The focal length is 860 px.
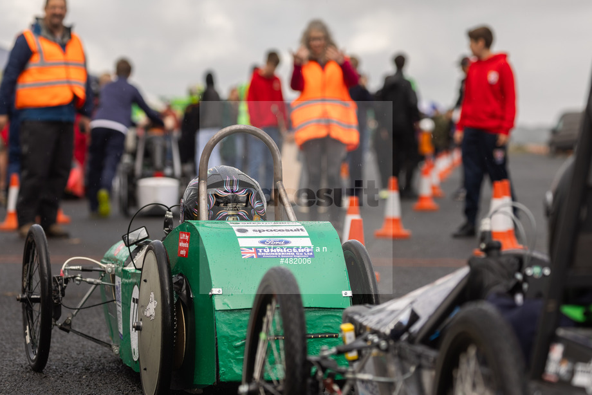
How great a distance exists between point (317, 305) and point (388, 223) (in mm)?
6248

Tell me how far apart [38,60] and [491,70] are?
4612mm

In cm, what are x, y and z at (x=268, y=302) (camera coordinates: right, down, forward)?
(-9, 35, 284)

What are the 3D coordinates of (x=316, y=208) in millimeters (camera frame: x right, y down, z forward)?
(146, 76, 6211)

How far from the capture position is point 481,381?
6.85 feet

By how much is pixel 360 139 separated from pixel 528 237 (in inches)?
108

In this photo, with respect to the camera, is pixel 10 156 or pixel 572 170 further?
pixel 10 156

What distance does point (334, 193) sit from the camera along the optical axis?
7176 millimetres

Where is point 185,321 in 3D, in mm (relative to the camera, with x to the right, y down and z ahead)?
(-465, 522, 3639)

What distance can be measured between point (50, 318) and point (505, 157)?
6.19 meters

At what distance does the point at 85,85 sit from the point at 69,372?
503 cm

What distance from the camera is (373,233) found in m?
9.77

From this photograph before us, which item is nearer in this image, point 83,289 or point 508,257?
point 508,257

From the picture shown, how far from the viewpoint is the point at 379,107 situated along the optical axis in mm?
15234

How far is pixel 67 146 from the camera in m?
8.78

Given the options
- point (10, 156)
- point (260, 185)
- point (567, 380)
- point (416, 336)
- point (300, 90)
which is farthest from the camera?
point (10, 156)

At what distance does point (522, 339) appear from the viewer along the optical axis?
2.21 metres

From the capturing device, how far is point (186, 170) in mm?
13641

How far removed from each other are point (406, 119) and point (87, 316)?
8850 millimetres

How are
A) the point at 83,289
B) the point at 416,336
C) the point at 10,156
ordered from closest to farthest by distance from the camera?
the point at 416,336, the point at 83,289, the point at 10,156

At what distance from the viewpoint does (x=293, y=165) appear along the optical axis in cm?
895

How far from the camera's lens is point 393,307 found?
9.31 ft

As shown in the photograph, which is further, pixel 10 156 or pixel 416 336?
pixel 10 156
